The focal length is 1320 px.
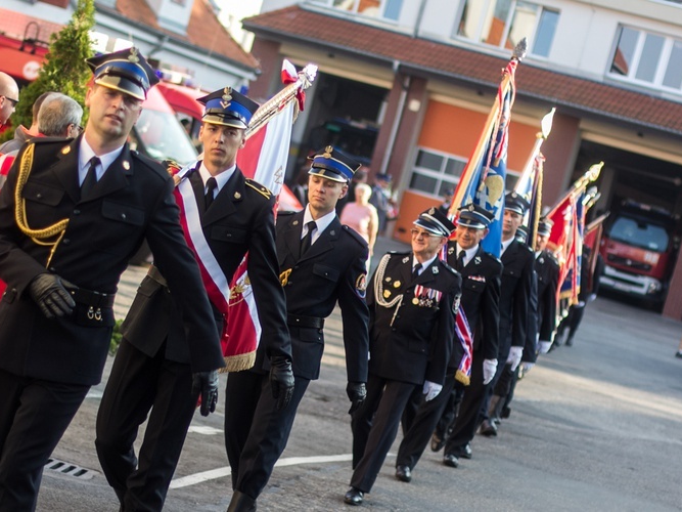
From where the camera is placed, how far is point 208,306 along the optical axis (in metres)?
5.37

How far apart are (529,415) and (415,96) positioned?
2398cm

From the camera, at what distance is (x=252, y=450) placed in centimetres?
730

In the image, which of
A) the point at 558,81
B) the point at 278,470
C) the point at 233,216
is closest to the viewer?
the point at 233,216

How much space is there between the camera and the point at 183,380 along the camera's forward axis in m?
6.13

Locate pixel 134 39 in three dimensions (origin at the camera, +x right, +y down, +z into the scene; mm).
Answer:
(-5209, -5454, 33318)

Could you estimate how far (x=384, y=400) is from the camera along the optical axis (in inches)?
373

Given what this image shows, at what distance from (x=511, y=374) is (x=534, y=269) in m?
1.97

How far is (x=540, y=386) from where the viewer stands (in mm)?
18389

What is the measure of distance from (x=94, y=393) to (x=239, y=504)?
3578mm

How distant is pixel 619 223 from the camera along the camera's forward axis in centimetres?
3864

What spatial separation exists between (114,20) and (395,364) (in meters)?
24.1

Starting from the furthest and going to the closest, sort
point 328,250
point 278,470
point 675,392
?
point 675,392 → point 278,470 → point 328,250

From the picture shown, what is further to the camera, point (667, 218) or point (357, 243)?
point (667, 218)

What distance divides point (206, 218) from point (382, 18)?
3461cm

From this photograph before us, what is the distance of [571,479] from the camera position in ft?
39.0

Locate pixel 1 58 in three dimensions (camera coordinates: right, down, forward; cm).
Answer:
(-486, -282, 1891)

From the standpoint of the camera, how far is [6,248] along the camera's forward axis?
4904 mm

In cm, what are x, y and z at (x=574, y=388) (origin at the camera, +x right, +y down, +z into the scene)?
(331, 188, 1878)

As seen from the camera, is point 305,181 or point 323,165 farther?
point 305,181

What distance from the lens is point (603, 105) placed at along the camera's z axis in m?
37.1

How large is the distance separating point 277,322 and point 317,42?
33091mm

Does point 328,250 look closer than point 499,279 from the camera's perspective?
Yes
